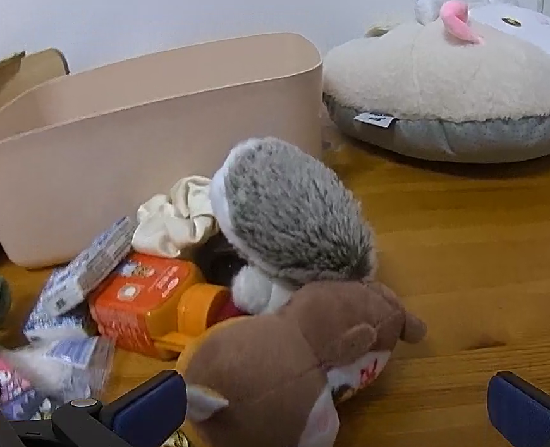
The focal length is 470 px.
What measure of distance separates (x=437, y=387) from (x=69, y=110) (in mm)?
452

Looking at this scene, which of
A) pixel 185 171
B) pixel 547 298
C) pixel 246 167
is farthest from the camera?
pixel 185 171

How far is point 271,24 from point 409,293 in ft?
1.49

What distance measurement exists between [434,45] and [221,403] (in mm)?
325

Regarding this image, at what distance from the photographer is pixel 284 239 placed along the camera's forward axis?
0.21 metres

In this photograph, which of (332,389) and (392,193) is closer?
(332,389)

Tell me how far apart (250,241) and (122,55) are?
52.7cm

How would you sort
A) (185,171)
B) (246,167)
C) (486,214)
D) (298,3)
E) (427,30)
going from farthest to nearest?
(298,3)
(427,30)
(486,214)
(185,171)
(246,167)

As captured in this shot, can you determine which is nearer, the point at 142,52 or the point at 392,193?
the point at 392,193

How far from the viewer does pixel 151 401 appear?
110 millimetres

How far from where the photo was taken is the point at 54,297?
0.26 m

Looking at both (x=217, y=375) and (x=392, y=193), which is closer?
(x=217, y=375)

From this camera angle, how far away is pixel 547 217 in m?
0.33

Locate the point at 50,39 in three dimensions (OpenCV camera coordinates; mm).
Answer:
(-340, -275, 611)

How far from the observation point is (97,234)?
339 mm

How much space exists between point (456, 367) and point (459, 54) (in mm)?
245

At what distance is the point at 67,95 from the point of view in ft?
1.53

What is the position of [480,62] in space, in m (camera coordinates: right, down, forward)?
(0.155, -0.129, 0.330)

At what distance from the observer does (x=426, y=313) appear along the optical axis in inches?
10.34

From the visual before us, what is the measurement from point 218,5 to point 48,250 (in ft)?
1.32

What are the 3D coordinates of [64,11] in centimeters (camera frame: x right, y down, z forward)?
(-31.3, -30.8, 59.1)

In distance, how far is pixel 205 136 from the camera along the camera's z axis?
0.993ft

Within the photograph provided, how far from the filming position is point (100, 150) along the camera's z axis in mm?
298
